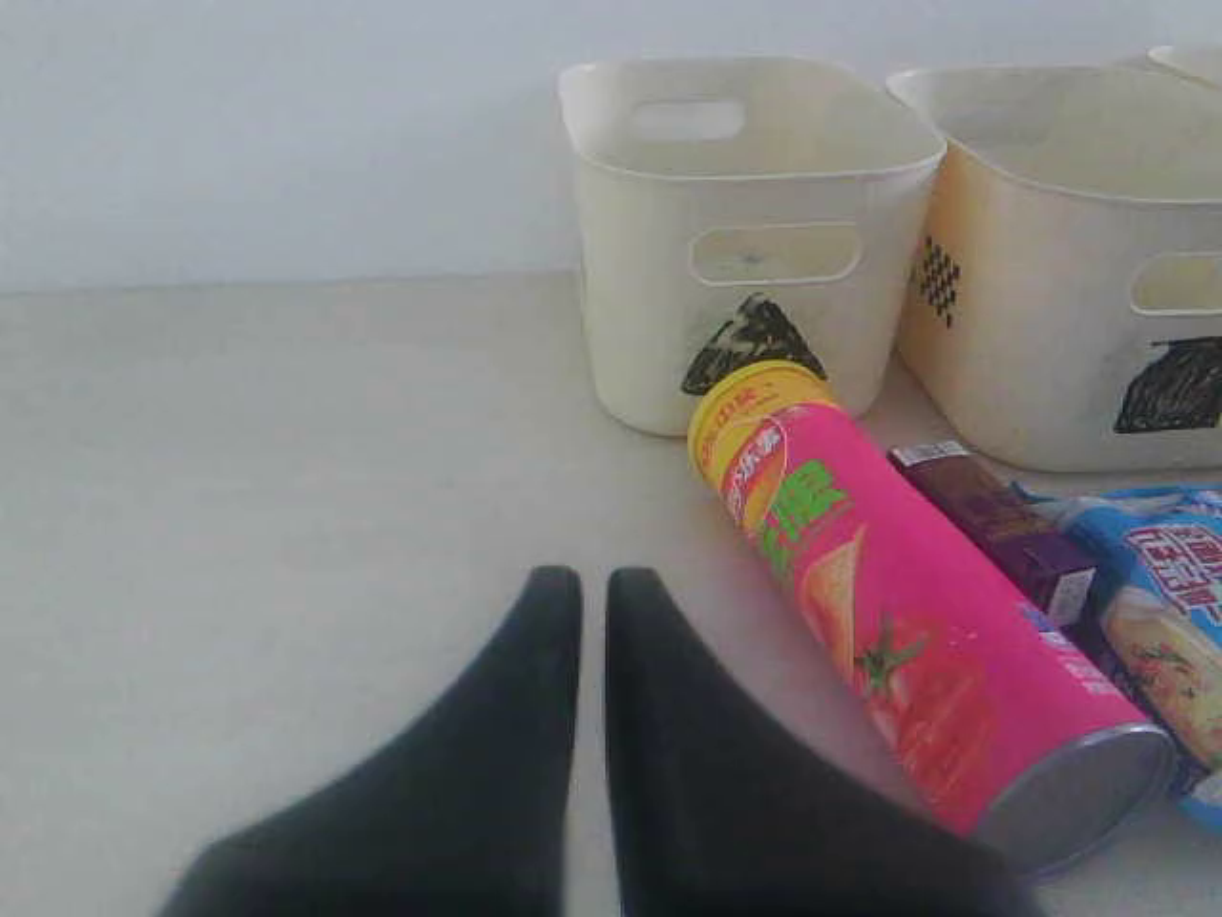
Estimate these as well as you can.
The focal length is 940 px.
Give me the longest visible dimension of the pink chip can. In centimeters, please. 22.1
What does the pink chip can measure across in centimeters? 6.2
